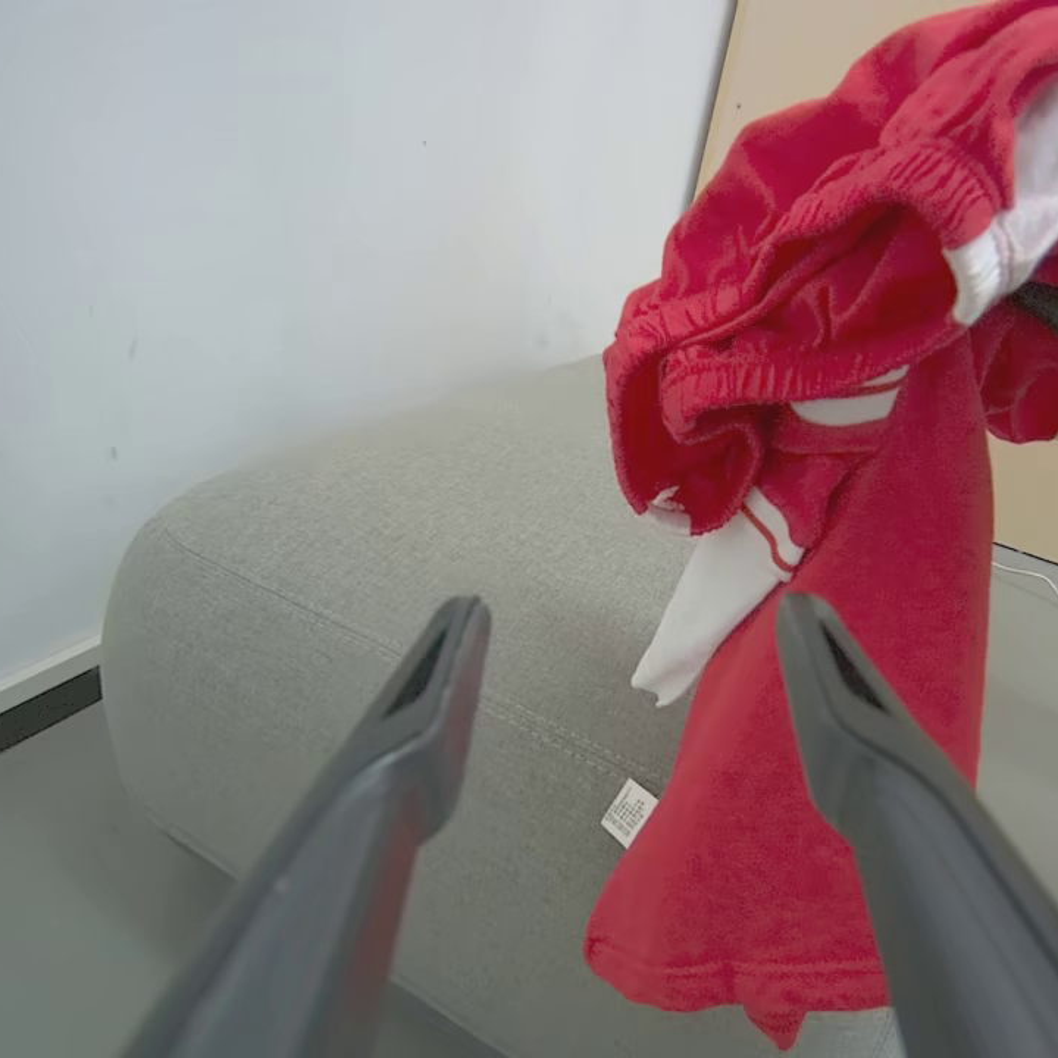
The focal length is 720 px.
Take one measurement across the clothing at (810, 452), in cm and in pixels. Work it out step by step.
Physical size: about 13.7 cm
Opposite edges: (605, 358), (990, 535)
Size in the image = sqrt((990 - 605)^2 + (535 - 358)^2) = 424 px
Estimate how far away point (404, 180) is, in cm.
82.5
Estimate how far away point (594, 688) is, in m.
0.380
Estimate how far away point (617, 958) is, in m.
0.282
